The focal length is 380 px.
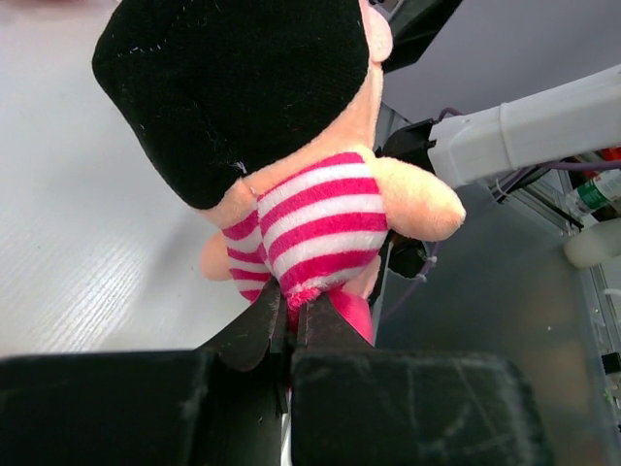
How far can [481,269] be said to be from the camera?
58.3 cm

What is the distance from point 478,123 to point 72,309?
14.96 inches

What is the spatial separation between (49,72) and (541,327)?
72.9 cm

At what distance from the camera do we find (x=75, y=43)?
428mm

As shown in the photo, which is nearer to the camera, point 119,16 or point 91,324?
point 119,16

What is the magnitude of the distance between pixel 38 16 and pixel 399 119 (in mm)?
537

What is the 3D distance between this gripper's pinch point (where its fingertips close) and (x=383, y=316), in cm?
31.8

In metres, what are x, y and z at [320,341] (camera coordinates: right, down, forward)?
(0.002, 0.022, 0.082)

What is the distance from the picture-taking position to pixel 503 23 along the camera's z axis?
54.3 centimetres

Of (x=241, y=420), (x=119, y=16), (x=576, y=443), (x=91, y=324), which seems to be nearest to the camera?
(x=241, y=420)

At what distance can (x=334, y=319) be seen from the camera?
95 mm

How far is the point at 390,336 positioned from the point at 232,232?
33.9 cm

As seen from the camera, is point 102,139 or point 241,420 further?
point 102,139

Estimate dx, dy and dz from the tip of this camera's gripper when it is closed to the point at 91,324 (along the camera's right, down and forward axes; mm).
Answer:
(-168, 51, 146)

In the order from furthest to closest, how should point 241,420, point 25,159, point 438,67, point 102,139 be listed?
point 438,67 > point 102,139 > point 25,159 > point 241,420

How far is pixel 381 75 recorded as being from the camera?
0.469 ft

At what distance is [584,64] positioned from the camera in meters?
0.550

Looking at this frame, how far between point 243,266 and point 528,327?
0.564 metres

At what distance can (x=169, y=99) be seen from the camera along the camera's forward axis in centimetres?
12.0

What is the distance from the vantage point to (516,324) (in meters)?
0.557

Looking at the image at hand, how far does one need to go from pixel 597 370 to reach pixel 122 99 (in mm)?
744

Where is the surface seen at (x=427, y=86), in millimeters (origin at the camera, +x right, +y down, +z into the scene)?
(194, -258, 642)

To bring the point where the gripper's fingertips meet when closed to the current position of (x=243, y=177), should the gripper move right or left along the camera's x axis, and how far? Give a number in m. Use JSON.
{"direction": "left", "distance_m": 0.018}

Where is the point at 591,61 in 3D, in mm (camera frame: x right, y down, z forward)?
(402, -256, 544)

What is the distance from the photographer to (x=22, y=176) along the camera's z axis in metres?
0.326

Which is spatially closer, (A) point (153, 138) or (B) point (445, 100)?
(A) point (153, 138)

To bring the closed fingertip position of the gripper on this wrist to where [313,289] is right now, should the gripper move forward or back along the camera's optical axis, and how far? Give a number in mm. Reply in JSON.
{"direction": "back", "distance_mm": 34}
